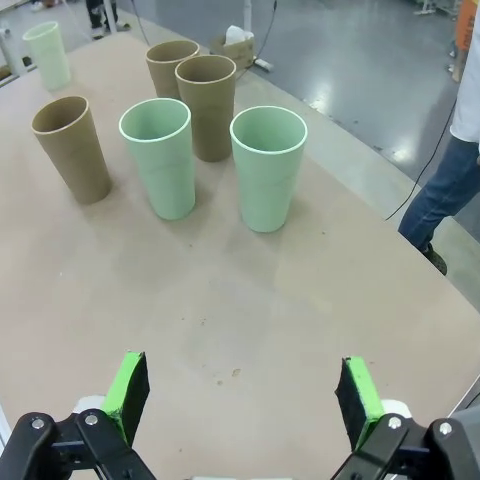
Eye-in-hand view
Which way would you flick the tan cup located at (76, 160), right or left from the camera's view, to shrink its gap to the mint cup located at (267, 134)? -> right
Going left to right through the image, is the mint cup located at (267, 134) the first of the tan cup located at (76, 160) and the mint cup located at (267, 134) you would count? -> no
